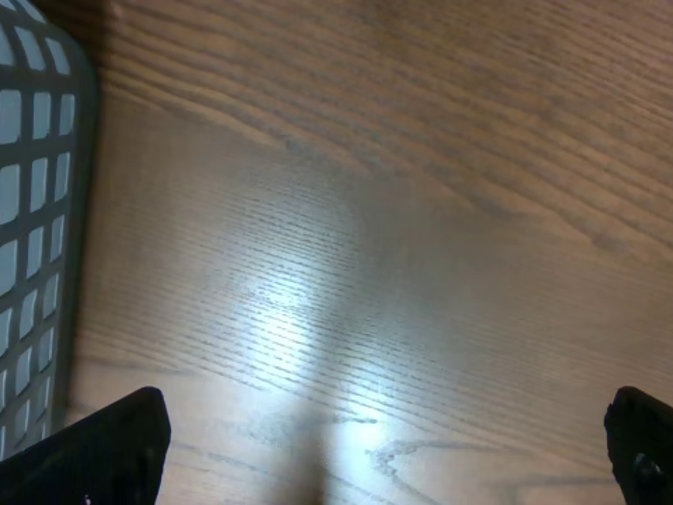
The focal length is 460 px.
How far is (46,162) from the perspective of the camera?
24.7 centimetres

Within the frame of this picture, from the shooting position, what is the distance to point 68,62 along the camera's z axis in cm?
25.5

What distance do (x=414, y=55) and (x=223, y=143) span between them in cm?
13.5

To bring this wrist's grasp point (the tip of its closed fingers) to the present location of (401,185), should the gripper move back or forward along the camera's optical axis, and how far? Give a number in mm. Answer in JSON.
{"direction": "forward", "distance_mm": 210}

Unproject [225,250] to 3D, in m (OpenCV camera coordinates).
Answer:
(-0.077, -0.001, 0.327)

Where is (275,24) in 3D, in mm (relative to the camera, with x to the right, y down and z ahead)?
(-37, -139, 282)

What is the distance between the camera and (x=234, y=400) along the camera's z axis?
0.362 metres

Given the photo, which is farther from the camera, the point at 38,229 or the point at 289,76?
the point at 289,76

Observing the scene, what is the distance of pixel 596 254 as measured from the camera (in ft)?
1.008

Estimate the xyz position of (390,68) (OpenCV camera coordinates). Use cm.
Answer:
(3.4, -11.6, 28.4)

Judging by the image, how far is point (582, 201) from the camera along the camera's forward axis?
297 millimetres

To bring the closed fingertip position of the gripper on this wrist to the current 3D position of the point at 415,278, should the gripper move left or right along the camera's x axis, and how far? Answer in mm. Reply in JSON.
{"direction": "right", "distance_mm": 48}

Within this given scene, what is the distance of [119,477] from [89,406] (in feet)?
1.086

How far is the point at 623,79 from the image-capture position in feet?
0.896

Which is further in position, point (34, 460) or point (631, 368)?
point (631, 368)

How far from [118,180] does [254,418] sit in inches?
7.96

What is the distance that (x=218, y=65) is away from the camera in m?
0.292

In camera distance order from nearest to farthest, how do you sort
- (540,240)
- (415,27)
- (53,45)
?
(53,45) < (415,27) < (540,240)

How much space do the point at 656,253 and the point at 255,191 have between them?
0.940 ft

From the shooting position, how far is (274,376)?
35.4cm

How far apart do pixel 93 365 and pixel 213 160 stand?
0.185m

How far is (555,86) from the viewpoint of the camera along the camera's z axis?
27.8 centimetres

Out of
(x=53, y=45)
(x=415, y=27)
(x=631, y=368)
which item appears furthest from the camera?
(x=631, y=368)

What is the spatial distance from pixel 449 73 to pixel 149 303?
0.262m

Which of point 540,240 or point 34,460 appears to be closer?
point 34,460

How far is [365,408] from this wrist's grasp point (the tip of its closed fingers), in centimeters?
27.7

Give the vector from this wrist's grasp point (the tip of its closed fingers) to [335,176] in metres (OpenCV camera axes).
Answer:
(-0.009, -0.085, 0.211)
